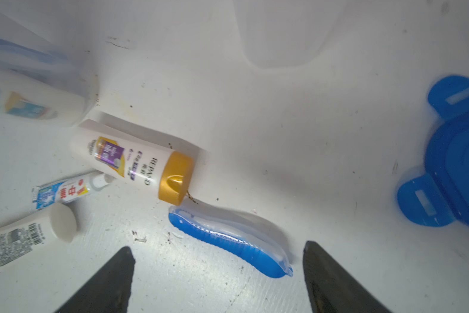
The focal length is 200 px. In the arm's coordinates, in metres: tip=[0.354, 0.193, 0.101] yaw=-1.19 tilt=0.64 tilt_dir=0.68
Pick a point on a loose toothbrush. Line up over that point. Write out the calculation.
Loose toothbrush: at (230, 240)
Going straight down, the gripper lands at: (227, 219)
Error right in the picture ≈ 0.003 m
Error up in the picture ≈ -0.013 m
Picture right, in the arm's axes = (cos(yaw), sin(yaw)) = (cos(-1.19), sin(-1.19)) = (0.372, -0.928)
Picture up, in the arm's axes = (-sin(yaw), cos(yaw)) = (0.928, 0.372)
Move = error right · picture right + error up · picture up = 0.003 · (0.372, -0.928) + (-0.013) · (0.928, 0.372) = (-0.011, -0.008) m
Target = tip + move = (0.354, 0.193) + (-0.011, -0.008) = (0.343, 0.185) m
Length of the move = √((-0.011)² + (-0.008)²) = 0.014 m
Lined up to begin with (within 0.02 m)? 0.014 < 0.02, so yes
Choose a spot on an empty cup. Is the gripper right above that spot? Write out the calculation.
Empty cup: at (279, 47)
Going straight down, the gripper lands at: (227, 219)
Error right in the picture ≈ 0.048 m
Error up in the picture ≈ 0.142 m
Picture right, in the arm's axes = (cos(yaw), sin(yaw)) = (cos(-1.19), sin(-1.19)) = (0.372, -0.928)
Picture up, in the arm's axes = (-sin(yaw), cos(yaw)) = (0.928, 0.372)
Move = error right · picture right + error up · picture up = 0.048 · (0.372, -0.928) + 0.142 · (0.928, 0.372) = (0.150, 0.008) m
Target = tip + move = (0.354, 0.193) + (0.150, 0.008) = (0.504, 0.201) m
Length of the move = √(0.150² + 0.008²) = 0.150 m
Lined up (within 0.02 m)? 0.150 ≥ 0.02, so no
